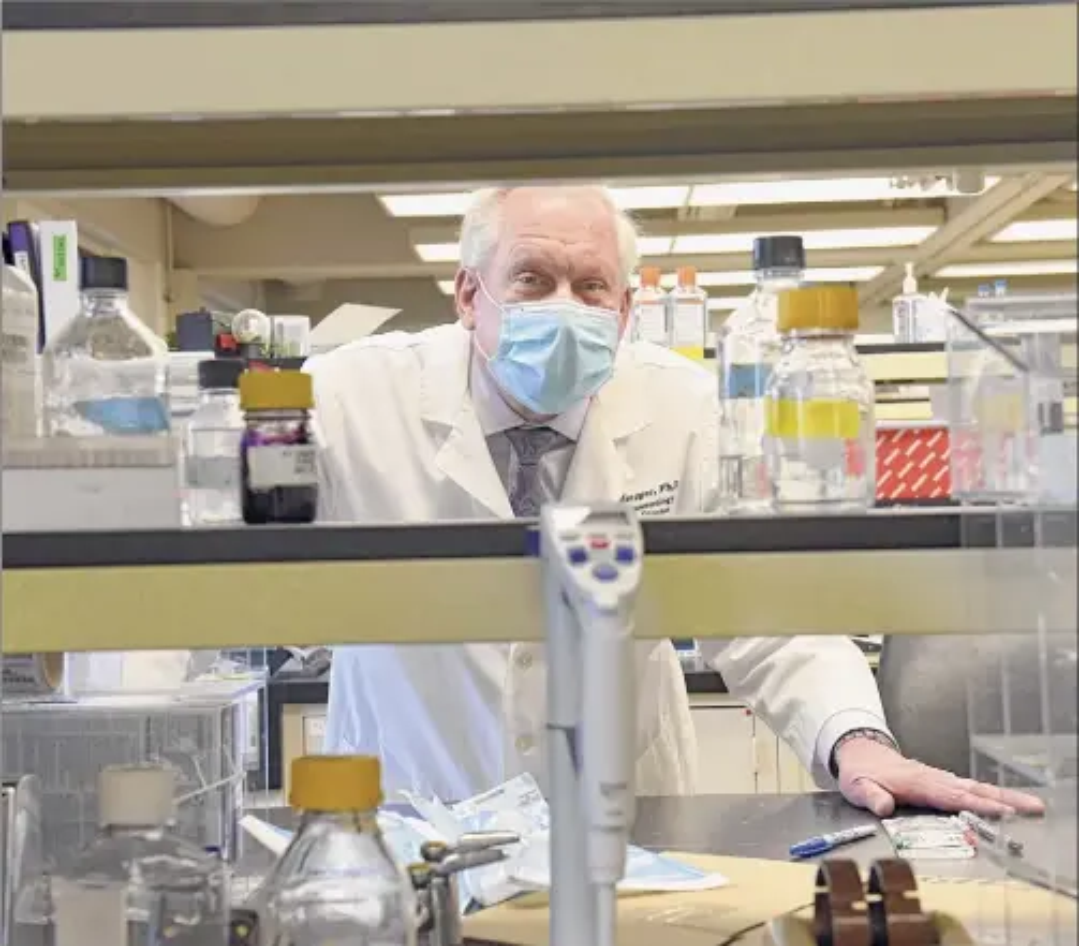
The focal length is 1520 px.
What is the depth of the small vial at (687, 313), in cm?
338.3
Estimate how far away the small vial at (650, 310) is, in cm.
340.2
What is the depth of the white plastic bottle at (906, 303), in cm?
389.8
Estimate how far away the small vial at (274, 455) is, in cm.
104.6
